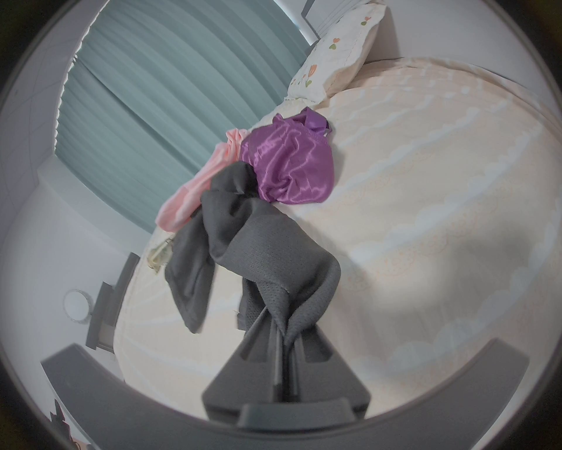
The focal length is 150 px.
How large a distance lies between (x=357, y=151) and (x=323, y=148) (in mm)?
52

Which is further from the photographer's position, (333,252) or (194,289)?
(194,289)

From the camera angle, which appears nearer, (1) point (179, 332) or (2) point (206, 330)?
(2) point (206, 330)

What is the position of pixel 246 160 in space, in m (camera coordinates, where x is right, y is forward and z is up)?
(-0.059, 0.247, 0.111)

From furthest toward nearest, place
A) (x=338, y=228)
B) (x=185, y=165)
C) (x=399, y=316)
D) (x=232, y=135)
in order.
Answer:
(x=185, y=165)
(x=232, y=135)
(x=338, y=228)
(x=399, y=316)

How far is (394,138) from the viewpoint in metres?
0.14

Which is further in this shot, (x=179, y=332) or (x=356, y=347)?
(x=179, y=332)

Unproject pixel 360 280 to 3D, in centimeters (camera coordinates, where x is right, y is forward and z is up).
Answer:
(5.7, 9.7, -3.9)

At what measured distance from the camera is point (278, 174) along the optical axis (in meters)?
0.19

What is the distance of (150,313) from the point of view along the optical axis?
31.3cm

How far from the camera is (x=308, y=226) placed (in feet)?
0.51

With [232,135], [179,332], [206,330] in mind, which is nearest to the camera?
[206,330]

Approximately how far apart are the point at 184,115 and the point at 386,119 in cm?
163.5

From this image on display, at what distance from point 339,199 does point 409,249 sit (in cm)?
8.2

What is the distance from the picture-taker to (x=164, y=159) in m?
1.36

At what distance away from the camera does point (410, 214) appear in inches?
3.76

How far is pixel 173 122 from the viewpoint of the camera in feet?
3.59

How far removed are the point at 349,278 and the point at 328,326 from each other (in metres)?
0.04

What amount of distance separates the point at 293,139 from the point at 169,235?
0.881ft

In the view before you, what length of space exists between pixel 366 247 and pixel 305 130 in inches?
5.87

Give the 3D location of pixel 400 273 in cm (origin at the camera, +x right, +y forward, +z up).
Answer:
(8.0, 8.2, -3.2)

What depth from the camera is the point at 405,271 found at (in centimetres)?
8.0

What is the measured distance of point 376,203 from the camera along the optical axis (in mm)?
120
